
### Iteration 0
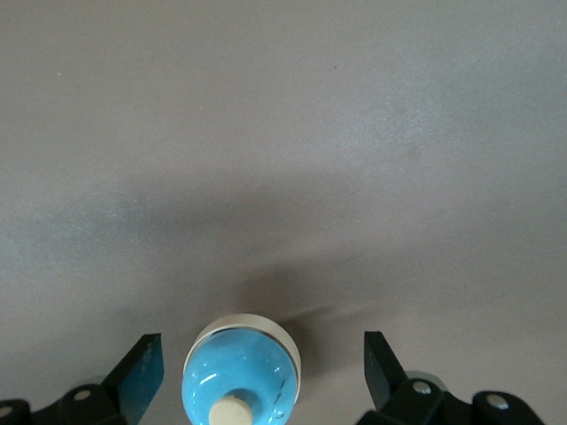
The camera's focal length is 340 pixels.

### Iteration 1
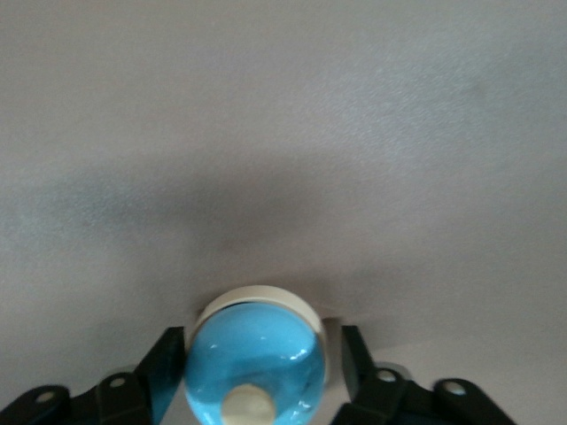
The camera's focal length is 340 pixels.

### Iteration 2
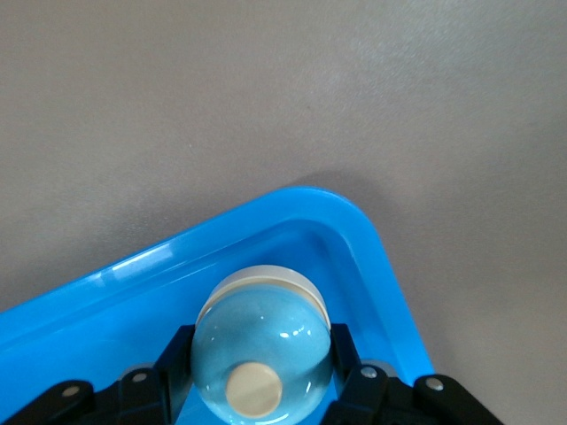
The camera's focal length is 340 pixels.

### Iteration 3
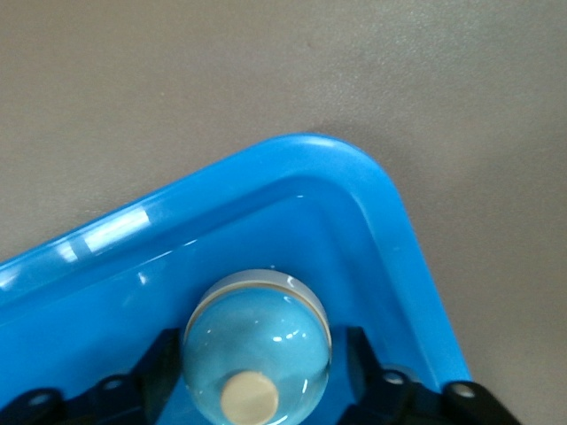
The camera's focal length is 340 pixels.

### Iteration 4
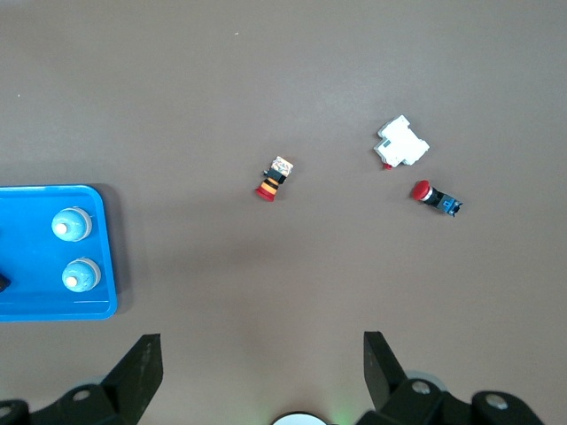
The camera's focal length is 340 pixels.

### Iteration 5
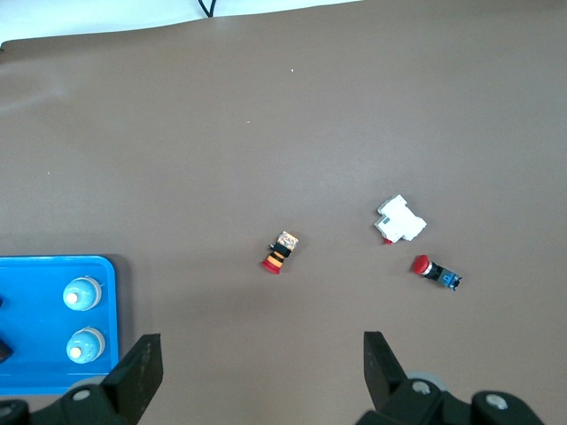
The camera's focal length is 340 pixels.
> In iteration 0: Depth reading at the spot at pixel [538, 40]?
approximately 0.171 m
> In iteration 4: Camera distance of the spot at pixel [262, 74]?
approximately 0.588 m
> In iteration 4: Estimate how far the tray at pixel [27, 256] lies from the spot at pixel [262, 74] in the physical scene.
approximately 0.578 m
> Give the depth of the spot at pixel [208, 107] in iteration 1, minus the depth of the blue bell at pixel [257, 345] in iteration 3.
0.032 m
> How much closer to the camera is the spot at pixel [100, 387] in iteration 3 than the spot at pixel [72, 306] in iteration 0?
0.091 m
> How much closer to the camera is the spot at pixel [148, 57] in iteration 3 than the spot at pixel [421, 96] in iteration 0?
0.036 m
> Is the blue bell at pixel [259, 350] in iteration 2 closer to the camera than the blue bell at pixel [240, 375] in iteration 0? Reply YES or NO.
YES
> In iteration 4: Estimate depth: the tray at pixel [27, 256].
approximately 0.671 m
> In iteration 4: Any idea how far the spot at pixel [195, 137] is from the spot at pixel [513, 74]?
approximately 0.556 m
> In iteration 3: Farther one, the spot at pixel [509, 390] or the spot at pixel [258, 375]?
the spot at pixel [509, 390]
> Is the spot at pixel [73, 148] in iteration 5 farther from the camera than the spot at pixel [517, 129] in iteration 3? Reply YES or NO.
YES
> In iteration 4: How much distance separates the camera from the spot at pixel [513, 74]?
approximately 0.573 m
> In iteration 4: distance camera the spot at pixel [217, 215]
approximately 0.641 m
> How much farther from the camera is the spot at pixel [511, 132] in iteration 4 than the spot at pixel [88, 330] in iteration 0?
0.393 m
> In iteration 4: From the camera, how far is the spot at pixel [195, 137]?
approximately 0.614 m
